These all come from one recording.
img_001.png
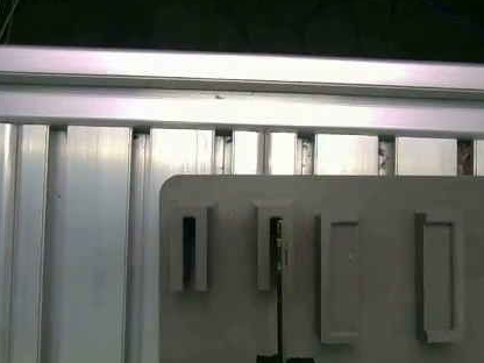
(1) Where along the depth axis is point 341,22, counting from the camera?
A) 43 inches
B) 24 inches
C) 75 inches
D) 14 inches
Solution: A) 43 inches
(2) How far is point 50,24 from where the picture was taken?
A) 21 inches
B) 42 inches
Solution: B) 42 inches
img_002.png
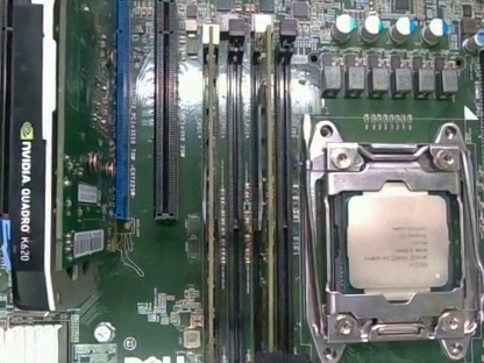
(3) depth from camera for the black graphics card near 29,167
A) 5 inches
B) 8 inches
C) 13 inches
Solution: A) 5 inches
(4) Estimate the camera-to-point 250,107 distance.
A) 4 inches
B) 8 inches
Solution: B) 8 inches
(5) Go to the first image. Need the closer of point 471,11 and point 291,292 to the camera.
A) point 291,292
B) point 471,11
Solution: A) point 291,292
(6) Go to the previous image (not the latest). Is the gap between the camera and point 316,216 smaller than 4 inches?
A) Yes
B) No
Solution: B) No
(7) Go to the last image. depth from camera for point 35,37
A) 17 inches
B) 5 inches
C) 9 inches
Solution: B) 5 inches
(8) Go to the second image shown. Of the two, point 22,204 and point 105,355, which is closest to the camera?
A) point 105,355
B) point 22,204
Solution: B) point 22,204
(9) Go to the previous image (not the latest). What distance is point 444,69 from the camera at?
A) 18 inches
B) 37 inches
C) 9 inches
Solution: C) 9 inches
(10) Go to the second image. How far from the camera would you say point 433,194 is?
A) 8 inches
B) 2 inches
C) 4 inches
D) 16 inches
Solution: A) 8 inches
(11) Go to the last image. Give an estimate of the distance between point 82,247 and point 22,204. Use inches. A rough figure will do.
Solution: 1 inch.
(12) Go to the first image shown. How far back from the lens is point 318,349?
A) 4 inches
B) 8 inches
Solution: B) 8 inches
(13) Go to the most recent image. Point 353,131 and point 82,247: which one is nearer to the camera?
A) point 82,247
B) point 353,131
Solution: A) point 82,247
